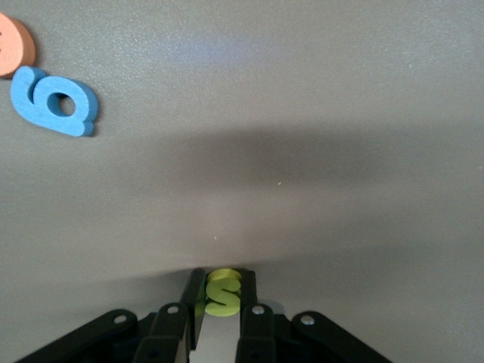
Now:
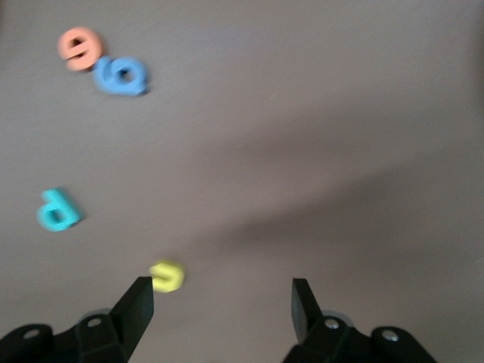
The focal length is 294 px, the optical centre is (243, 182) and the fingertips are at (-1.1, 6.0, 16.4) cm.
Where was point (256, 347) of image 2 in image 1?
out of view
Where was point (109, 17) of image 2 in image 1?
[53, 7]
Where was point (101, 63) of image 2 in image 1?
[26, 76]
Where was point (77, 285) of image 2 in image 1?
out of view
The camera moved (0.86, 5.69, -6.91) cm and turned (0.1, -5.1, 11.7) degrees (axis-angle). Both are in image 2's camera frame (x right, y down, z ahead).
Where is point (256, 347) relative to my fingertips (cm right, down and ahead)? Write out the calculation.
Match in image 1: out of view, so can't triangulate
Depth by eye ≈ 26.9 cm
Right of the camera ≈ 1.2 cm
Down from the camera ≈ 15.3 cm
From the fingertips = (right, down, depth) - fingertips = (1.2, 15.3, 26.9) - (-1.1, 6.0, 16.4) = (2.3, 9.3, 10.5) cm
Would the fingertips close on that exact spot? no
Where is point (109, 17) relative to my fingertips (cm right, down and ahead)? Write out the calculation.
Match in image 1: (53, 7)
Lens distortion: small
Without the rotation = (53, 7) rotated by (-0.1, 5.1, -11.7) degrees = (59, 55)
Disparity in x = 59 - 109 = -50 px
Pixels from centre = 59 - 243 = -184 px
Depth = (focal length × move right - pixels from centre × move ahead) / disparity = (294 × 0.86 - (-184) × (-6.91)) / (-50) = (252.84 - 1271.44) / (-50) = -1018.6 / (-50) = 20.4 cm
Right of the camera ≈ -9.5 cm
Down from the camera ≈ -11.6 cm
From the fingertips = (right, down, depth) - fingertips = (-9.5, -11.6, 20.4) - (-1.1, 6.0, 16.4) = (-8.4, -17.6, 4.0) cm
Would the fingertips close on that exact spot? no
